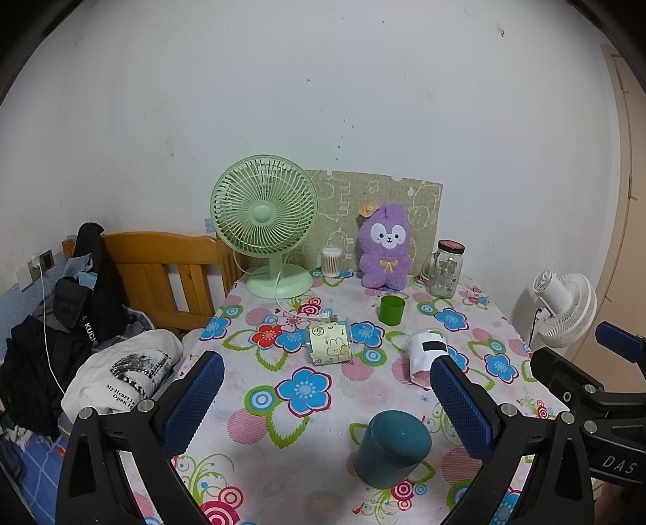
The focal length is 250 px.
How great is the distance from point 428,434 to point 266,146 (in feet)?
2.243

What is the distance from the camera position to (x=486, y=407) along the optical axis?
0.201ft

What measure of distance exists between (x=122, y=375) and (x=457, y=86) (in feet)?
3.689

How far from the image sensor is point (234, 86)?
1.749 feet

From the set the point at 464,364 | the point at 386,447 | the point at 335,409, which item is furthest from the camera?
the point at 464,364

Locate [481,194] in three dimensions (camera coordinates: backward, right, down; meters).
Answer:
(-0.629, 0.480, -0.217)

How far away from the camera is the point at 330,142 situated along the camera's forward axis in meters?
0.602

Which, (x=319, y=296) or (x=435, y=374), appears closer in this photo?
(x=435, y=374)

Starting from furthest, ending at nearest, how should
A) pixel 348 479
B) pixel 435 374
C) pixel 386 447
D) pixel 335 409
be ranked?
pixel 335 409 → pixel 348 479 → pixel 386 447 → pixel 435 374

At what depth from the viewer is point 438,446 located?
23.6 centimetres

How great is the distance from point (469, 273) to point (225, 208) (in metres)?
0.744

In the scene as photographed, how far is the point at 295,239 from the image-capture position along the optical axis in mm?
520

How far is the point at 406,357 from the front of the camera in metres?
0.405

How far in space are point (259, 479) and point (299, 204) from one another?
0.453m

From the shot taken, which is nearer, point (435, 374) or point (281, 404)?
point (435, 374)

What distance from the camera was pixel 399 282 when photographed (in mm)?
628

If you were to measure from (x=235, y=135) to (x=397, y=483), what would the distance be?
0.787 meters

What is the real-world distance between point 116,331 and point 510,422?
1023mm

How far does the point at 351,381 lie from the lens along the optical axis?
0.357 meters

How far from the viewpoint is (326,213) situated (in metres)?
0.680

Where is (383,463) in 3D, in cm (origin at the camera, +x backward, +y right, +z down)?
(-16.0, 5.3, 17.4)

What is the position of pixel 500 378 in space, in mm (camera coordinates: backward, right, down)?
(-331, 326, 204)

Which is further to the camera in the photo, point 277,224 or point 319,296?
point 319,296
